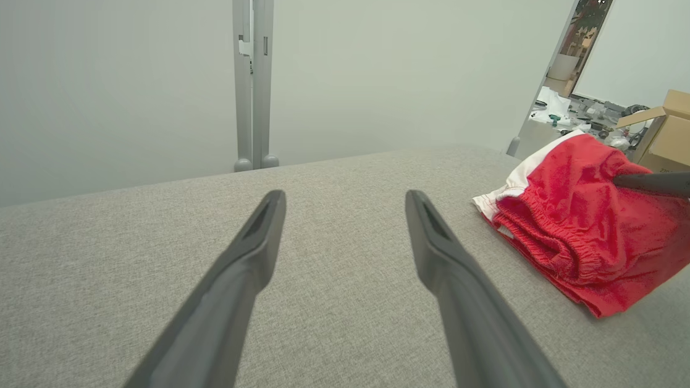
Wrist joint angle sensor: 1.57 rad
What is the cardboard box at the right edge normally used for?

Storing or shipping things

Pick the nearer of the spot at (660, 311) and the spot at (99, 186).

the spot at (660, 311)

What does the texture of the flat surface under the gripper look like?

Finely speckled, like woven fabric

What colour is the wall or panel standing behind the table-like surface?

Pale greyish white

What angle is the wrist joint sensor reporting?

The wrist joint sensor reports an angle of 1.57 rad.

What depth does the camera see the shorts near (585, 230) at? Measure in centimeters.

about 29.3 centimeters

